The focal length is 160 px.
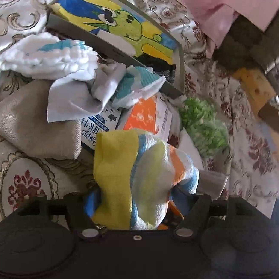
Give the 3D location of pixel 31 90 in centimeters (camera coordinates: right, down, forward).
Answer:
(-10.7, -5.0, 12.9)

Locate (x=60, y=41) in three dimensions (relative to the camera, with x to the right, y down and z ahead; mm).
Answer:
(-92, -117, 148)

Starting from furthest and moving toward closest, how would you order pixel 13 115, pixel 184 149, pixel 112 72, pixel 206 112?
1. pixel 206 112
2. pixel 184 149
3. pixel 112 72
4. pixel 13 115

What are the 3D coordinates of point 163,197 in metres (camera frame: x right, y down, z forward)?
(0.020, 0.047, 0.125)

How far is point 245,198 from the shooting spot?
1.148 feet

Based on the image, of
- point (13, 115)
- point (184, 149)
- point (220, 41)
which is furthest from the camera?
point (220, 41)

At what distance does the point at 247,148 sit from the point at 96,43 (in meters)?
0.49

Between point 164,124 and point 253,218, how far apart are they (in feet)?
0.67

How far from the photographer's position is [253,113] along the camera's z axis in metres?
0.55

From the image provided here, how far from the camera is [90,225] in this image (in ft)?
0.20

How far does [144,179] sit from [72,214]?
0.214 feet

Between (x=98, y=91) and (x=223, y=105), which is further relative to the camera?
(x=223, y=105)

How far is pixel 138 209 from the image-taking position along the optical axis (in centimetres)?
11.9

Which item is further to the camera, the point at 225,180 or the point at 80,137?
the point at 225,180

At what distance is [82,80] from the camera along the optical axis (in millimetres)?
152

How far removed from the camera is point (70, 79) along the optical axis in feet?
0.47

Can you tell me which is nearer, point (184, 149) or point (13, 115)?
point (13, 115)

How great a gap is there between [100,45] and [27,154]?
24.2 cm

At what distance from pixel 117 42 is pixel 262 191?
53.8cm

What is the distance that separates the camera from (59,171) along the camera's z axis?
0.14m

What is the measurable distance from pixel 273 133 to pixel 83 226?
706mm

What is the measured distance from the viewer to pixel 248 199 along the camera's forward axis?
354 mm

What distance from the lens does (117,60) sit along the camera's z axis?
0.960ft
